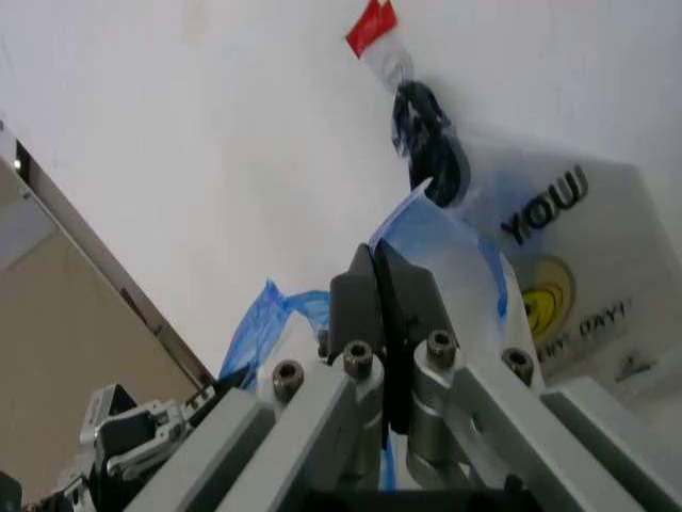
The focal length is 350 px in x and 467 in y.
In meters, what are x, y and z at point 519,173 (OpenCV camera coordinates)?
(0.201, -0.071, 0.380)

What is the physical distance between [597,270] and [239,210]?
0.525m

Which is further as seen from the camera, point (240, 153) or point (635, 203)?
point (240, 153)

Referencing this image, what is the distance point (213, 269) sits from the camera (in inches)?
28.05

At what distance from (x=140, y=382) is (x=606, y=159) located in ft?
7.802

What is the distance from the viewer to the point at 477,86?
37.1 centimetres

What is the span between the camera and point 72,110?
0.672 m

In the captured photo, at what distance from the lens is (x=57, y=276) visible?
6.363 ft

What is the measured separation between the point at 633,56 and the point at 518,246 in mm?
168

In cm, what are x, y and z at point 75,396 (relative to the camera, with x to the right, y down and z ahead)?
(-143.6, 55.8, 185.7)

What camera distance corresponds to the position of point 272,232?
0.599 meters

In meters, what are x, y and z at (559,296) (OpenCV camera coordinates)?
(0.269, 0.033, 0.415)

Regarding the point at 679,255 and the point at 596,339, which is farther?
the point at 596,339

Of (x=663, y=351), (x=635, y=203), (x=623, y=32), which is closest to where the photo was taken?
(x=623, y=32)

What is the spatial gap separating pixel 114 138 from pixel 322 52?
0.472 m

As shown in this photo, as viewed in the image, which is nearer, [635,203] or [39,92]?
[635,203]

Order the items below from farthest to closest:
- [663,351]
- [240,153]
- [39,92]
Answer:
[39,92] > [240,153] > [663,351]

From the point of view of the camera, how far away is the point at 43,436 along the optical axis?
172.8cm

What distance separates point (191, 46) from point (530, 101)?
45.4 cm

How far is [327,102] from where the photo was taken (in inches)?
17.83

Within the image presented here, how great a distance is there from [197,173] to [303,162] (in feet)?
0.728

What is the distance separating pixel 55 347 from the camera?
1.853m

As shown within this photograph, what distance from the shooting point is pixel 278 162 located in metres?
0.528
